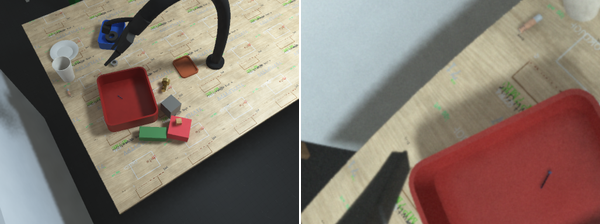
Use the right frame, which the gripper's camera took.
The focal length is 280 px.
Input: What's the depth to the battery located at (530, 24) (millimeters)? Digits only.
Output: 419
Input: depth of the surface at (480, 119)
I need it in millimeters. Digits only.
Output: 422
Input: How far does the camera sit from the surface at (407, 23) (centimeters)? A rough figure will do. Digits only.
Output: 68
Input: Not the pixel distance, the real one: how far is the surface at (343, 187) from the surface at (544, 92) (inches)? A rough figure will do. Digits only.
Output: 15
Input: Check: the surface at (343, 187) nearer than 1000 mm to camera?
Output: Yes
